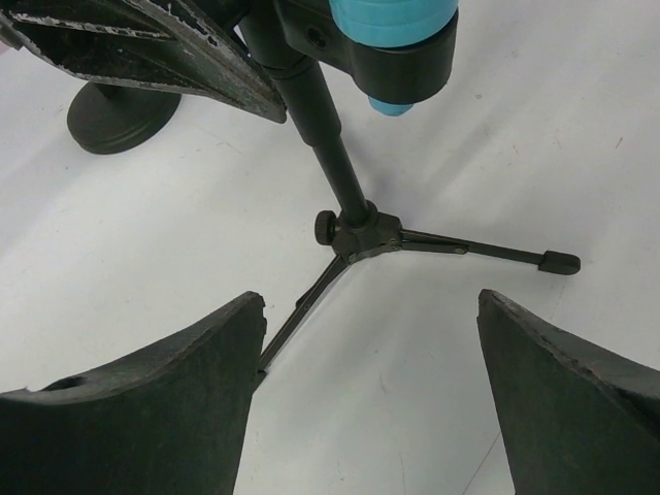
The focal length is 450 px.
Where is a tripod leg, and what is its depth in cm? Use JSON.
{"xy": [560, 263], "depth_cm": 26.1}
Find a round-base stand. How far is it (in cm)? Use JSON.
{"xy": [118, 113], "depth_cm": 39.6}
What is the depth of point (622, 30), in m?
0.341
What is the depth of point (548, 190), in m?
0.290
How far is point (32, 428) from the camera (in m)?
0.048
